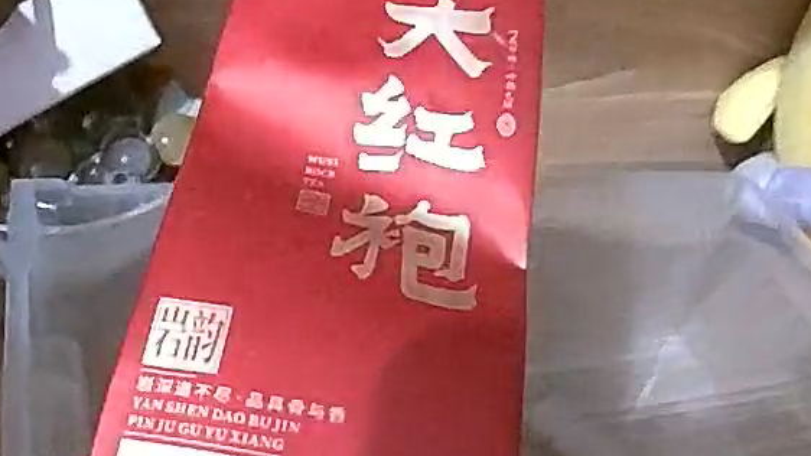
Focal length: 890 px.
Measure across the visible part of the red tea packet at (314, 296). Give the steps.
Physical size ≈ 5.3 cm
Edge pixels: (149, 269), (525, 332)
Size in pixels = √((525 − 149)² + (332 − 269)²) = 381 px
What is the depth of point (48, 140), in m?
0.28
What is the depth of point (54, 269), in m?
0.26
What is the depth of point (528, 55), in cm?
14.0
